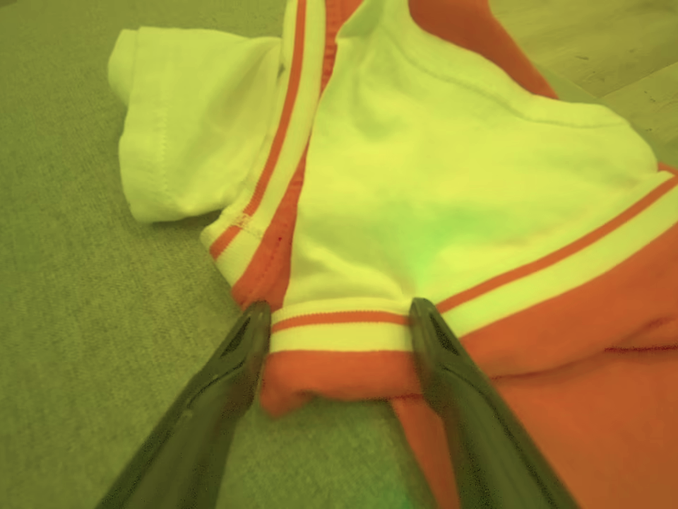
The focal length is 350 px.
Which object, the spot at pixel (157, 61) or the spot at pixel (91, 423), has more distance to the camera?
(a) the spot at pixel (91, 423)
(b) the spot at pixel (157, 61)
b
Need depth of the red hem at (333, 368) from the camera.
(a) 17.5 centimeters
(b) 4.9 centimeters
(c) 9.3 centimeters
c
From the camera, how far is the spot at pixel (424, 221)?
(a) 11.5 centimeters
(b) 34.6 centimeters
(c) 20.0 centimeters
a
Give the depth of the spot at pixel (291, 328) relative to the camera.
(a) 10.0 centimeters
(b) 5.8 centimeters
a
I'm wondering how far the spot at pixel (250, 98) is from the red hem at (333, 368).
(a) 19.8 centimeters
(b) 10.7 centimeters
b
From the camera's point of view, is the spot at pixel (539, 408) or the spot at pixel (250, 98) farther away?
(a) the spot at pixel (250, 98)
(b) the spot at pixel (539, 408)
a
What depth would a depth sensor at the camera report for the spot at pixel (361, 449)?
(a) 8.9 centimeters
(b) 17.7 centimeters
a
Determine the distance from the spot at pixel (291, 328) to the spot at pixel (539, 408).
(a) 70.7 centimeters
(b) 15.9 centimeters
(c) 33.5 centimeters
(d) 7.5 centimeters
d
